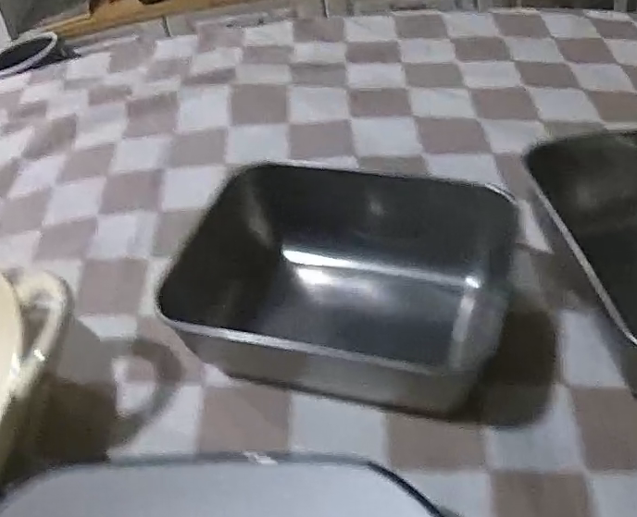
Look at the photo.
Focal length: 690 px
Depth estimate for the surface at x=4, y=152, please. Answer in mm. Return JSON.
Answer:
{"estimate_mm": 478}
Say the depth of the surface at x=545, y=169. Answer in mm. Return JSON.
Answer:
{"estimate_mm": 313}
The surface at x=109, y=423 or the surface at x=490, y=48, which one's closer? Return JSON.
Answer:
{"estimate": "surface at x=109, y=423"}
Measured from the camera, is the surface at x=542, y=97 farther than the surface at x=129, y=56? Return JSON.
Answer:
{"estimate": false}
